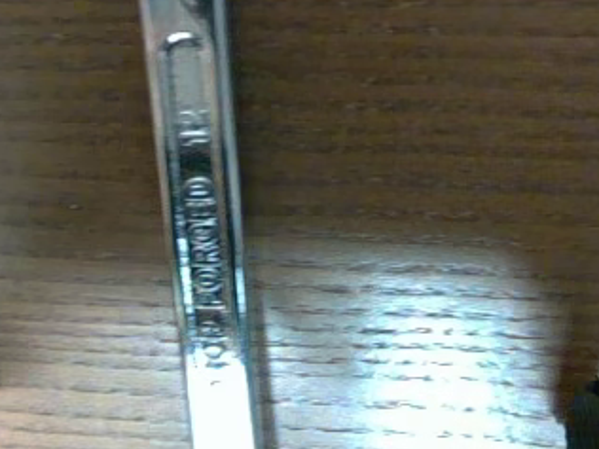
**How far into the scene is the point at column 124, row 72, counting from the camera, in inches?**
3.1in

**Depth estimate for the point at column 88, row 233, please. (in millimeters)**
90mm

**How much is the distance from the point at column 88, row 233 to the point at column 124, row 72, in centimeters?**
2.5cm

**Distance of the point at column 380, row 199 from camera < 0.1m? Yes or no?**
yes

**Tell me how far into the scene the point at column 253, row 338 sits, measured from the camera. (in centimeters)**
9.7cm

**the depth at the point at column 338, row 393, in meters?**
0.101m

